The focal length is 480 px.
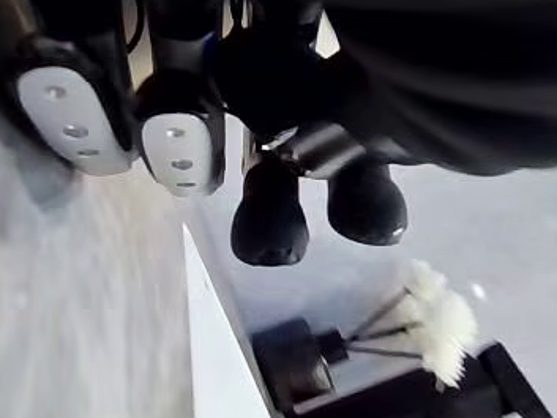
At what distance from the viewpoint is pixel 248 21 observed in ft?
0.320

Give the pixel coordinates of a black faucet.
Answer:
(431, 414)

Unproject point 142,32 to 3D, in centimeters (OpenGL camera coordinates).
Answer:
(-4.2, 5.4, -14.2)

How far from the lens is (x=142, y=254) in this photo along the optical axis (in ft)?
0.546

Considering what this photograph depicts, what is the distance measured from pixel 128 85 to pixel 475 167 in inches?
2.70

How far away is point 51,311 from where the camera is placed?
9.4 centimetres

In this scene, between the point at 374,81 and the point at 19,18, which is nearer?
the point at 374,81

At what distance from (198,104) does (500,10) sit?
0.188 feet

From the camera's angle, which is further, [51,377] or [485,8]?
[51,377]

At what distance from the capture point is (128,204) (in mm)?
161

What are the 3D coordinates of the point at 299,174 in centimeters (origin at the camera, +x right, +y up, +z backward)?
(0.5, 0.9, -11.9)

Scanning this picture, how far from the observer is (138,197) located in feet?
0.571

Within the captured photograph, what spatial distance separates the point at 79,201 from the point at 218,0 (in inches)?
2.49

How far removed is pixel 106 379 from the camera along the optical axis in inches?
4.60

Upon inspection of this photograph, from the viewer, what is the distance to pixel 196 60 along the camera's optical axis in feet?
0.312

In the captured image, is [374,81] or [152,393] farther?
[152,393]

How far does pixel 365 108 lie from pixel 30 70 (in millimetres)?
58

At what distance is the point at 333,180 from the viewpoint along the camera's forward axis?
114mm
